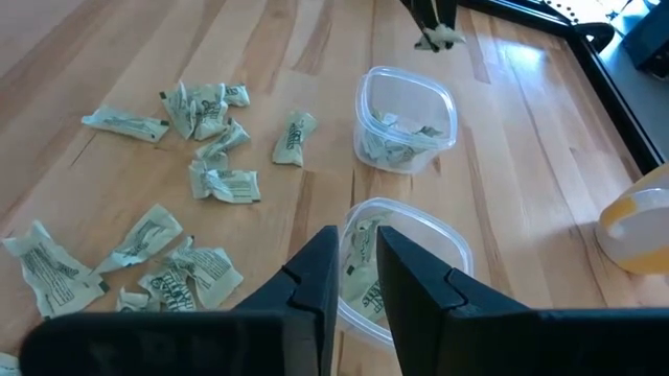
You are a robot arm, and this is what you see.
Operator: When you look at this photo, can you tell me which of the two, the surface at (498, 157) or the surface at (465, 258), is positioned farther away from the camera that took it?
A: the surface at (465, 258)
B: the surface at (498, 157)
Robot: B
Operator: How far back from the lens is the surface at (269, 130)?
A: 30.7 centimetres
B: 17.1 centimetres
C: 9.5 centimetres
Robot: A
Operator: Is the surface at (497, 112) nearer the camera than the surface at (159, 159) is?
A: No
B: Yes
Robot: A
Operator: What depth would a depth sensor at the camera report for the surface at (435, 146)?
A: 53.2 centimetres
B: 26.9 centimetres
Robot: B
